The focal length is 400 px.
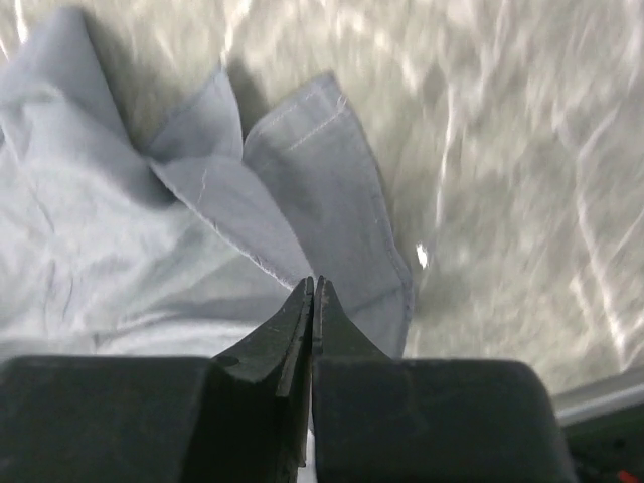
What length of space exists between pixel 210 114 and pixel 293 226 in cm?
9.6

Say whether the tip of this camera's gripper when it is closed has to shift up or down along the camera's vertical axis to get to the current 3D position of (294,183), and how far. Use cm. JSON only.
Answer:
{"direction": "up", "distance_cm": 5.6}

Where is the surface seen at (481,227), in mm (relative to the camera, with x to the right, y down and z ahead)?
(92, -7, 241)

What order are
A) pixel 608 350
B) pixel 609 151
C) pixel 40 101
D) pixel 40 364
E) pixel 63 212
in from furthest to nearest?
pixel 63 212 > pixel 40 101 > pixel 608 350 > pixel 609 151 > pixel 40 364

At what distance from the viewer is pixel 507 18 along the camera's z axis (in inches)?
8.00

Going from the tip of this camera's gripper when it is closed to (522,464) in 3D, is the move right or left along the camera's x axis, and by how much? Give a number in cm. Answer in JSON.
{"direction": "right", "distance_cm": 1.9}

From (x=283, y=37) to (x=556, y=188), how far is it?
0.184m

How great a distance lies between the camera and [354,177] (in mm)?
255

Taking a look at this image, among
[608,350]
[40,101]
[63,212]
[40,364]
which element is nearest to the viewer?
[40,364]

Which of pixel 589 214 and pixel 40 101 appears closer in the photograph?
pixel 589 214

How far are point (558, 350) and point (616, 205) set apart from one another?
9.7 centimetres

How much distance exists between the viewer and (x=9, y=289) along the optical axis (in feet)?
1.203

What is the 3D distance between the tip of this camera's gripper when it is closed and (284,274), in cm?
10.7

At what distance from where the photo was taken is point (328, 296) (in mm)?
121

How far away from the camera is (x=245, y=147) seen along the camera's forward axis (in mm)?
269

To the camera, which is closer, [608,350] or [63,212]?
[608,350]

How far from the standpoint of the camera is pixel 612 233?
0.722ft

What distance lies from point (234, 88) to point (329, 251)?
0.125m

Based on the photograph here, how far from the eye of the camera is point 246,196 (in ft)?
0.842

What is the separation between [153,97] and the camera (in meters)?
0.281

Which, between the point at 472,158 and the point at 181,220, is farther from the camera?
the point at 181,220

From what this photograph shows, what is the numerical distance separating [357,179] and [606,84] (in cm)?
14.1

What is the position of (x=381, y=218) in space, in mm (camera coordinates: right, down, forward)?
(33, -13, 257)

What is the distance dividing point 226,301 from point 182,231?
61 mm

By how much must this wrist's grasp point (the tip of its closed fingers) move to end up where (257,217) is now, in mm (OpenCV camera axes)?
(-42, -32, 105)

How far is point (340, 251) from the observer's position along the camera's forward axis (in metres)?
0.266

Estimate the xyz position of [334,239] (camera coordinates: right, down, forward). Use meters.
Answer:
(0.003, 0.000, 0.266)
